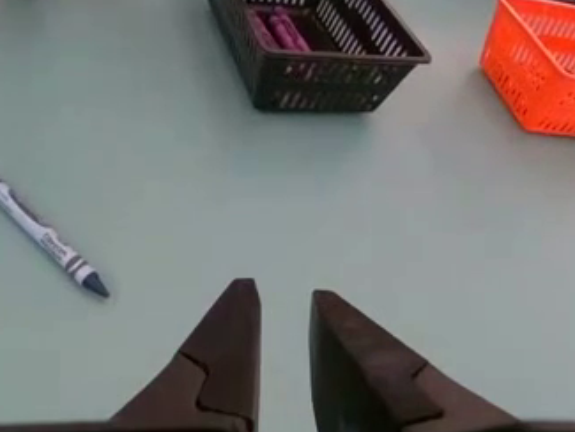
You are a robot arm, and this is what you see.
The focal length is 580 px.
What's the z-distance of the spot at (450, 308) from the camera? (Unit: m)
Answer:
0.289 m.
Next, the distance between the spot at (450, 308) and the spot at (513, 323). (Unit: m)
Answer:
0.035 m.
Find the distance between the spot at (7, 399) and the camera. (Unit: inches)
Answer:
7.5 in.
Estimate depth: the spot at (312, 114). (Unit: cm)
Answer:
37.1 cm.
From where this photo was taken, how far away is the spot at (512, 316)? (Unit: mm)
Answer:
299 mm.
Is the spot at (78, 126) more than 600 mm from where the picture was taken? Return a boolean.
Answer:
False
